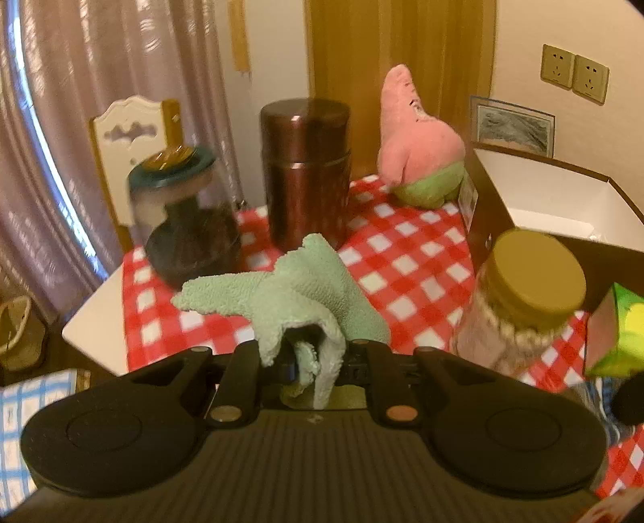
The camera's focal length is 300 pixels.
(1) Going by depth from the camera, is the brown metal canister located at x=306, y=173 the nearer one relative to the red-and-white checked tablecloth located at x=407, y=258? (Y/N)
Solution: Y
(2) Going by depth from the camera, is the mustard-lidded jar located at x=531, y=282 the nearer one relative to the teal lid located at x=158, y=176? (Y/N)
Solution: Y
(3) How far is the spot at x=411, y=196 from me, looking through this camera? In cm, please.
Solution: roughly 45.7 centimeters
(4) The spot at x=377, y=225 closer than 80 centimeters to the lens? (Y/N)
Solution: Y
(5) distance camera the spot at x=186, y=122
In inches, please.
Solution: roughly 41.3 inches
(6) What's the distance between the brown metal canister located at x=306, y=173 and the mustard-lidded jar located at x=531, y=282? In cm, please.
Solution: roughly 25.3 centimeters
